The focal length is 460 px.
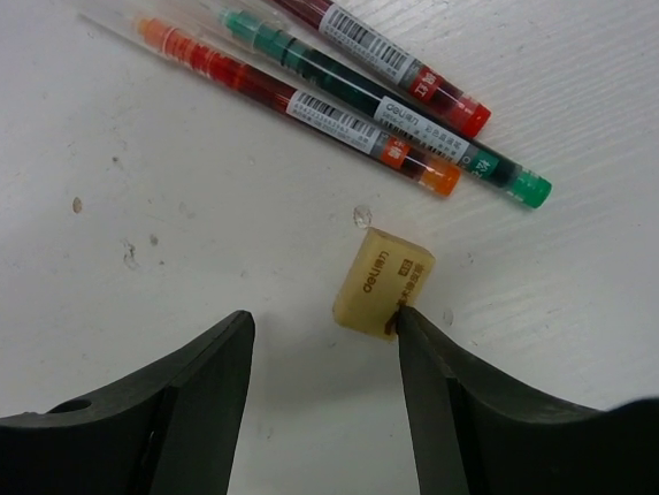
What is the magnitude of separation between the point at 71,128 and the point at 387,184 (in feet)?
0.38

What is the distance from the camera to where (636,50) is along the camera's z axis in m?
0.13

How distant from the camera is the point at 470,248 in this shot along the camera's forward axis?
0.495 ft

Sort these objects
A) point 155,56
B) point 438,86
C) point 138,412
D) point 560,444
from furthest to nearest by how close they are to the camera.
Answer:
1. point 155,56
2. point 438,86
3. point 138,412
4. point 560,444

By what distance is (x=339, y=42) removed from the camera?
13.8cm

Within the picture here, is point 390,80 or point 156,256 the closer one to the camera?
point 390,80

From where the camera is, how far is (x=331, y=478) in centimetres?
17.9

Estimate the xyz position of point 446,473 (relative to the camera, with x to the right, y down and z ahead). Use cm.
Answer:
(2.1, 4.1, 7.9)

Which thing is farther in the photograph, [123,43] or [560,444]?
[123,43]

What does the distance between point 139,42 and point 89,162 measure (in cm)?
4.7

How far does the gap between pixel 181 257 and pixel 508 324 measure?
0.12m

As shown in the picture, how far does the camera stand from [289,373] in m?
0.17

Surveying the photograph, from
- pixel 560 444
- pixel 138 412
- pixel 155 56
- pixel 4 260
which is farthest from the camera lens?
pixel 4 260

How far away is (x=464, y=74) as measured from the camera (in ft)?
0.46

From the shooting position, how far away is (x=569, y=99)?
0.449 ft

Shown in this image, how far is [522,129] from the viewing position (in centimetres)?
14.1

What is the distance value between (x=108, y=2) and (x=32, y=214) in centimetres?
8.4

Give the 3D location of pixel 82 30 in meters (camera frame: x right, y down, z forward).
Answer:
(-0.085, -0.075, 0.159)

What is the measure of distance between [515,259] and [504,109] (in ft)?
0.16

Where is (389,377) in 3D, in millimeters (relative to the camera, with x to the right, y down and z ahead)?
(22, 48, 165)

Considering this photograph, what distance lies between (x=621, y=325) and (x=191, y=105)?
0.16 meters

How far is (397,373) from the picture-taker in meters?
0.17

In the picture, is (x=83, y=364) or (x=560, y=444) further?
(x=83, y=364)
